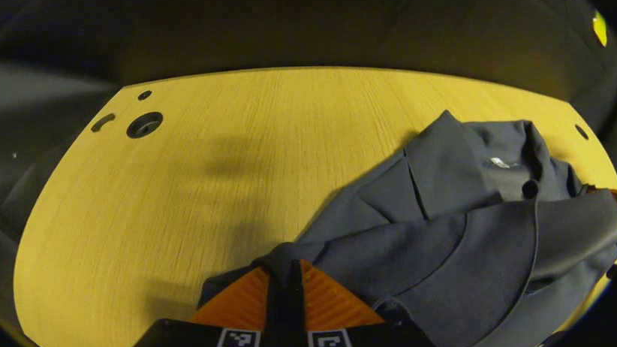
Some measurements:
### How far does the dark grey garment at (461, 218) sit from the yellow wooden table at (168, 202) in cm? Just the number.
24.7

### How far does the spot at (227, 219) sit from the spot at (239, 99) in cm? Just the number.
17.2

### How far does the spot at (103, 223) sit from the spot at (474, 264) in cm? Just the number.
32.1

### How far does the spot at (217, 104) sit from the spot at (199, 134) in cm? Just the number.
5.9

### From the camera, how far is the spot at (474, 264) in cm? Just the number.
13.6

